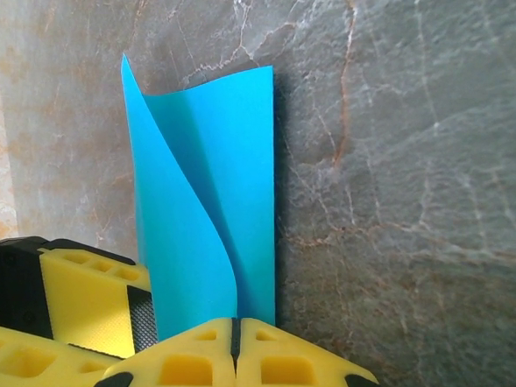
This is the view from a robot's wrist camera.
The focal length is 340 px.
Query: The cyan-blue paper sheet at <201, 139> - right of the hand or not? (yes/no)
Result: No
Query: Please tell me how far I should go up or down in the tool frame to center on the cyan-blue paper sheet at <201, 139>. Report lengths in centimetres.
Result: It's 4.6 centimetres up in the gripper's frame.
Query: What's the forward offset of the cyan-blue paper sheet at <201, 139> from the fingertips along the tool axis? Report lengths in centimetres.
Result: That'd be 3.2 centimetres.
